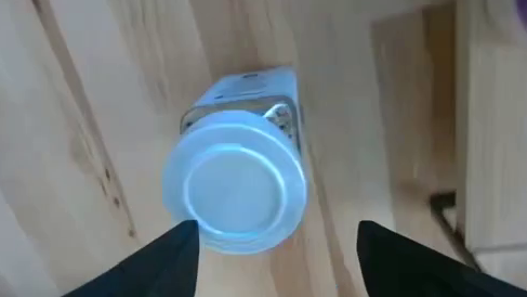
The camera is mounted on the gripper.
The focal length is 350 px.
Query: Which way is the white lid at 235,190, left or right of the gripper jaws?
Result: left
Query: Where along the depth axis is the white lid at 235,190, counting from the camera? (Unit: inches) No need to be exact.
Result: 4
